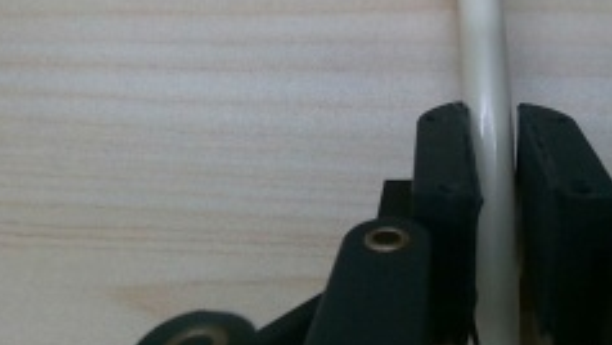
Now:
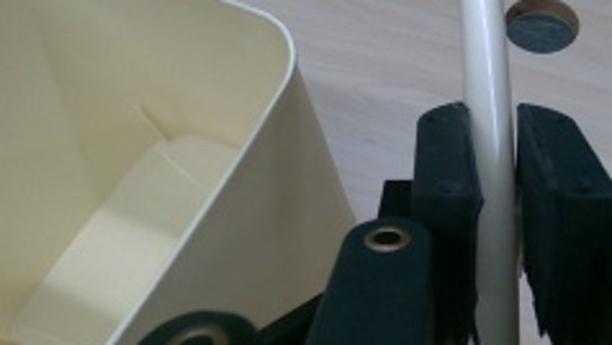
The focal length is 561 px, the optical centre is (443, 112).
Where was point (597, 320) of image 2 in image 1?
on the gripper
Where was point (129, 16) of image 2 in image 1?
out of view
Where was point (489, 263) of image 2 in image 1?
on the gripper
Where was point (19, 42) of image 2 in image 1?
out of view
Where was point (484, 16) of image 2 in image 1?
moved
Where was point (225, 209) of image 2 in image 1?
out of view
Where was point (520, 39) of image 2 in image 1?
out of view
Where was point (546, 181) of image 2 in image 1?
on the gripper
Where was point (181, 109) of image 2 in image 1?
out of view
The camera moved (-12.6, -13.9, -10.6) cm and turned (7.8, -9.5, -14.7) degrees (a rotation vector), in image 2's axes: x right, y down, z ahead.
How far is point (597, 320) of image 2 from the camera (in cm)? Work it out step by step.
In image 1: it moves with the camera, so can't triangulate
Depth by eye ≈ 7.6 cm
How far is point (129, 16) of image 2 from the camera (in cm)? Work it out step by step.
In image 1: out of view, so can't triangulate
Depth by eye ≈ 23.5 cm
